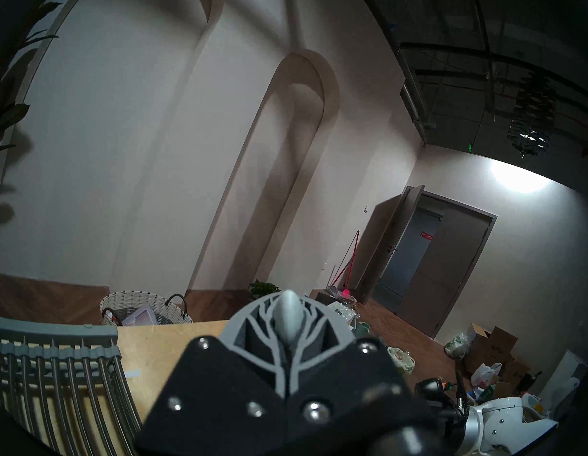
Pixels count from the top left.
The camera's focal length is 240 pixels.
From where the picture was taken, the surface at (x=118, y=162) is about 1.27 m away.
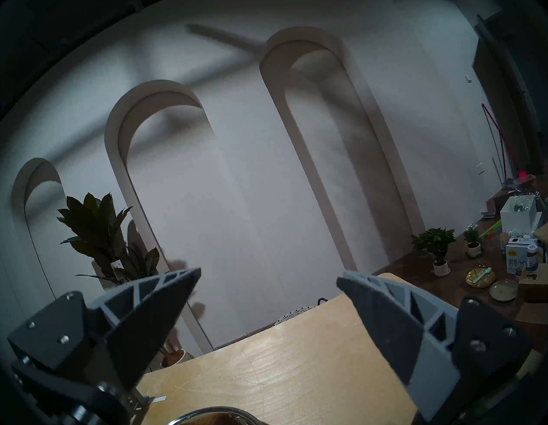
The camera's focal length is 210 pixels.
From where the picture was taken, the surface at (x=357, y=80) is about 1.68 m away.
